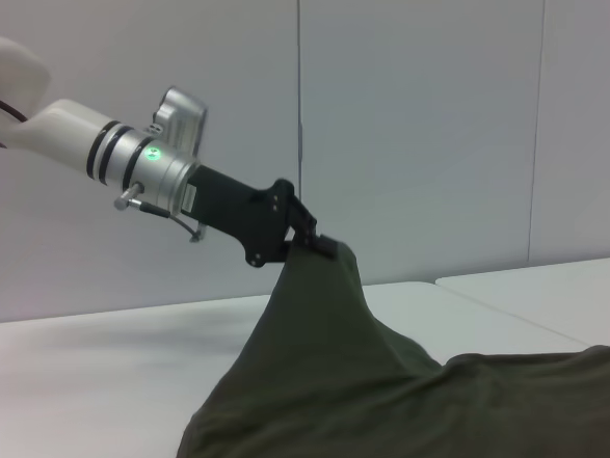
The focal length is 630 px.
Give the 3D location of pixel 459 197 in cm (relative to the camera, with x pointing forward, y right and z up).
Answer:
(95.5, 23.5, 4.7)

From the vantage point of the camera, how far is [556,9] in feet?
3.134

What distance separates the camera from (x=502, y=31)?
3.045 ft

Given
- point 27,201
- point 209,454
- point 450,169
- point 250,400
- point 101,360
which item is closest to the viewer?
point 209,454

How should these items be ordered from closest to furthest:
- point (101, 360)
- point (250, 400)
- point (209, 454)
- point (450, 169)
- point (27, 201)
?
point (209, 454), point (250, 400), point (101, 360), point (27, 201), point (450, 169)

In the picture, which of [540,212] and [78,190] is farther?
[540,212]

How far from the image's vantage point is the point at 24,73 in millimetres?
565

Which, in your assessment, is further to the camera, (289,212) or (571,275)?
(571,275)

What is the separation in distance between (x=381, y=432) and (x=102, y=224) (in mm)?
466

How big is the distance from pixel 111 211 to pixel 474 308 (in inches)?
18.16

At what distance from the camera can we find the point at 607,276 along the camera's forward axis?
94.6cm

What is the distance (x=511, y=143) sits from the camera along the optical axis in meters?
0.973

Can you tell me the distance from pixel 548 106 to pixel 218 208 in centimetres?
64.4

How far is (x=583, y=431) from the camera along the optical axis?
0.450 meters

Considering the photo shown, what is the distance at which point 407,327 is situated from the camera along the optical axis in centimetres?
71.0

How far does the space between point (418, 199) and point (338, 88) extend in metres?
0.206

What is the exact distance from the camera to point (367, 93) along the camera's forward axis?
0.868 meters

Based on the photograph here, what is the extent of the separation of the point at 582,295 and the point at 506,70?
0.350 m

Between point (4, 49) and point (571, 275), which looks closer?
point (4, 49)

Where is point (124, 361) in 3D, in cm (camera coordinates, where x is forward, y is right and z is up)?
(62.0, -17.6, -13.0)

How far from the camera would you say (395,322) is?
0.729m

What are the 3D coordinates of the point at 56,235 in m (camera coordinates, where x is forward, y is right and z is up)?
(0.751, -0.292, -0.007)

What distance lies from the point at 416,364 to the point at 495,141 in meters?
0.502
